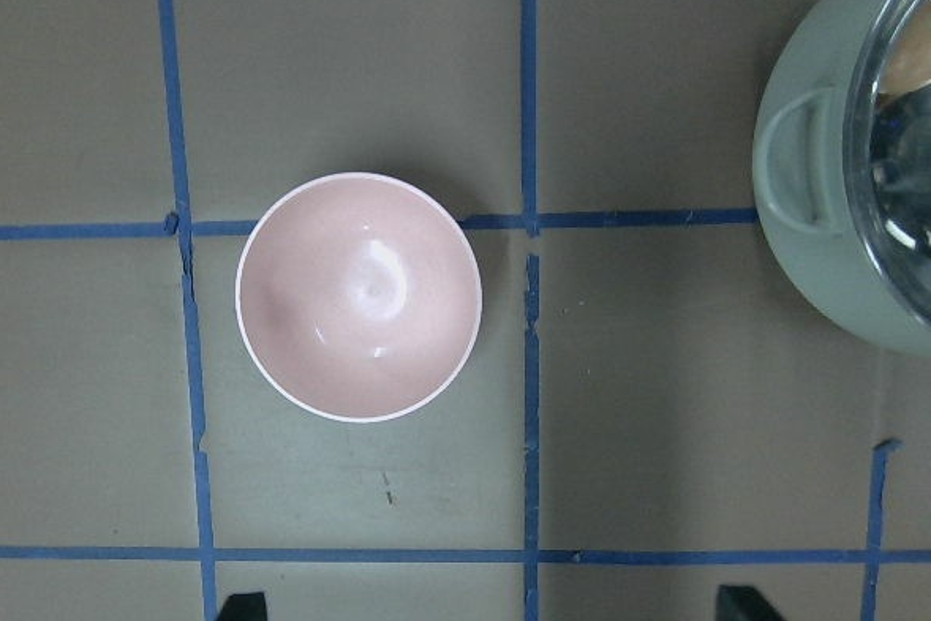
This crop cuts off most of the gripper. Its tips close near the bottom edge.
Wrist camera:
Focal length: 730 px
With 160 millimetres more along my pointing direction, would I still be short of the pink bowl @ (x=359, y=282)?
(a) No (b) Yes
b
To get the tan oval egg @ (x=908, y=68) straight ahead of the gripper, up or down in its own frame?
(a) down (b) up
b
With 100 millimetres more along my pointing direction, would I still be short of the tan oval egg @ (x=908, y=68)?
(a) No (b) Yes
b
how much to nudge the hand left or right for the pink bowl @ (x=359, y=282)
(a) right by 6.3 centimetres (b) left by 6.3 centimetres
b
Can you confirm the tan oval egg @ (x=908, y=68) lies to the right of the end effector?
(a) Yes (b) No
a
